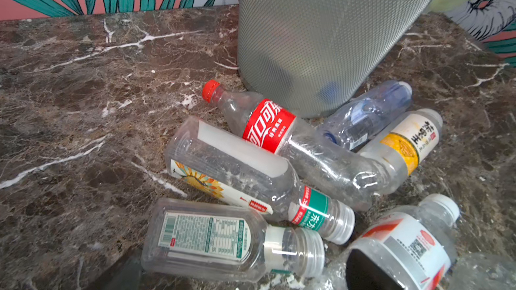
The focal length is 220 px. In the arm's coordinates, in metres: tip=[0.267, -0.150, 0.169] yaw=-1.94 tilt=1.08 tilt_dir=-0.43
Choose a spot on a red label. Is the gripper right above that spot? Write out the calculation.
Red label: at (270, 122)
Going straight down, the gripper lands at: (220, 286)
Gap right in the picture ≈ 0.049 m
Gap up in the picture ≈ 0.151 m
Picture right, in the arm's axes = (cos(yaw), sin(yaw)) = (cos(-1.94), sin(-1.94)) = (-0.361, -0.933)
Picture up, in the arm's axes = (-sin(yaw), cos(yaw)) = (0.933, -0.361)
Move = gap right × picture right + gap up × picture up = 0.049 × (-0.361, -0.933) + 0.151 × (0.933, -0.361) = (0.123, -0.100) m
Target = tip + move = (0.267, -0.150) + (0.123, -0.100) = (0.390, -0.250) m
Distance to move = √(0.123² + (-0.100)²) = 0.159 m
Lined up (within 0.02 m)? 0.159 ≥ 0.02, so no
